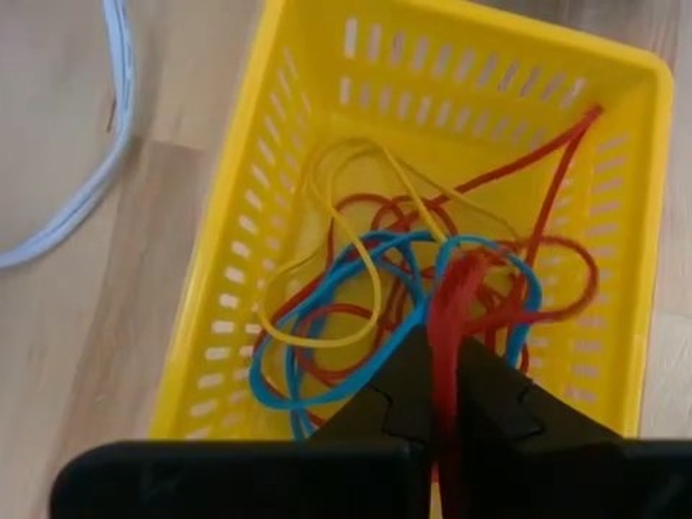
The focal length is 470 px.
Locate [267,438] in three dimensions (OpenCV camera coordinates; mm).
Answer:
(-26, 61, 160)

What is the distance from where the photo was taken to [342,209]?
171 mm

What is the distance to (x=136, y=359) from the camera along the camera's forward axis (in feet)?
0.544

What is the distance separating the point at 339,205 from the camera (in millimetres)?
171

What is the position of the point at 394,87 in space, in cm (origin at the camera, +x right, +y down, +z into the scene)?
(1.6, -5.7, 15.5)

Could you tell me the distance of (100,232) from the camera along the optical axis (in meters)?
0.172

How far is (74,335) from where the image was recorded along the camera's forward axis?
167 millimetres

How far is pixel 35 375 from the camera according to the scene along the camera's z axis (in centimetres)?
16.5

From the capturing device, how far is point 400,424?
0.200 feet

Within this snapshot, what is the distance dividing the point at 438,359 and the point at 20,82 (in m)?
0.181

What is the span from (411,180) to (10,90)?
0.146 m

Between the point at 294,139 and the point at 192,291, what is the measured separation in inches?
2.60

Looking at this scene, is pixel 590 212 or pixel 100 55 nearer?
pixel 590 212

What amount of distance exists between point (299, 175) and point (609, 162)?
102 millimetres

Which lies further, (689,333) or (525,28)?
(689,333)

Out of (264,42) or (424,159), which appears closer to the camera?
(264,42)

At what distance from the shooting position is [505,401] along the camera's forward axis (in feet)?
0.216
